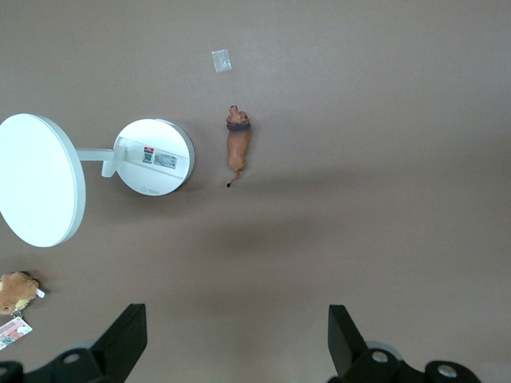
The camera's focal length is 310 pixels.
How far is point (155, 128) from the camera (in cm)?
45.8
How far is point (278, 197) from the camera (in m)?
0.519
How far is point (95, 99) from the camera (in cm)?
48.1
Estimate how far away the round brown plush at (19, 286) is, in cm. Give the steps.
Physical size ~ 6.3 cm
Endpoints: (19, 272), (19, 308)
Size in the image = 308 - 272 = 36 px
Distance from the camera = focal length * physical size / size in the image = 310 * 6.3 / 36 = 54.2 cm
